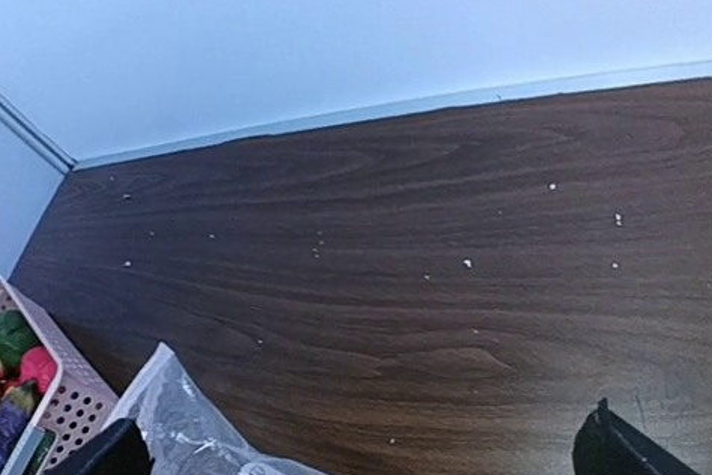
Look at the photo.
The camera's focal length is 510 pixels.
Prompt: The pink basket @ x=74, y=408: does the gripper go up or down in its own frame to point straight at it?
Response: Move the gripper down.

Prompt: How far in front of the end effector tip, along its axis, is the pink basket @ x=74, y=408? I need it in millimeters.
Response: 202 mm more.

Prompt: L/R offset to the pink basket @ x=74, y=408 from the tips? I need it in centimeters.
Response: I'd say 25.5 cm left.

